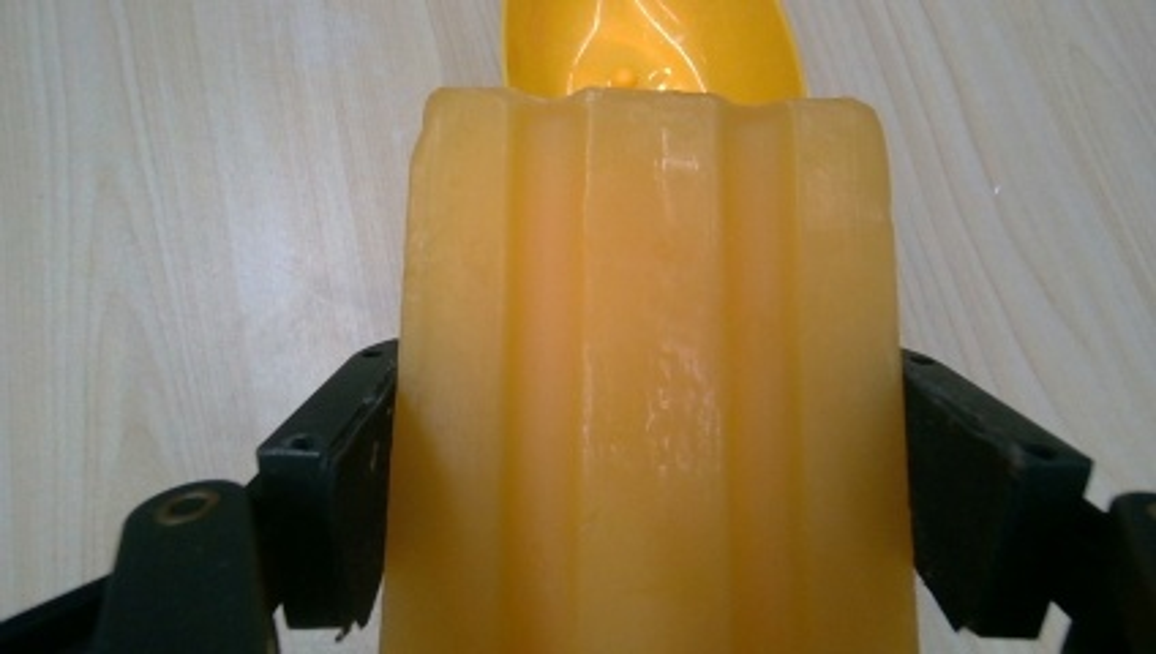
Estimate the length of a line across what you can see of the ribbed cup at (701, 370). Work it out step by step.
True span ~ 6.6 cm
Edge pixels: (399, 370), (901, 370)
Apparent span = 901 - 399 = 502 px
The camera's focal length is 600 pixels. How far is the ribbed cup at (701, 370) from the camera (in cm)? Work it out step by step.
Depth = focal length * true span / apparent span = 600 * 6.6 / 502 = 7.9 cm
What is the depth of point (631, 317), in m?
0.075
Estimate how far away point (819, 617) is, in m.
0.072
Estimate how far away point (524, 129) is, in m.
0.081
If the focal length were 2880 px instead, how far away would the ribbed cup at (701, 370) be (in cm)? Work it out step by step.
Depth = focal length * true span / apparent span = 2880 * 6.6 / 502 = 37.9 cm
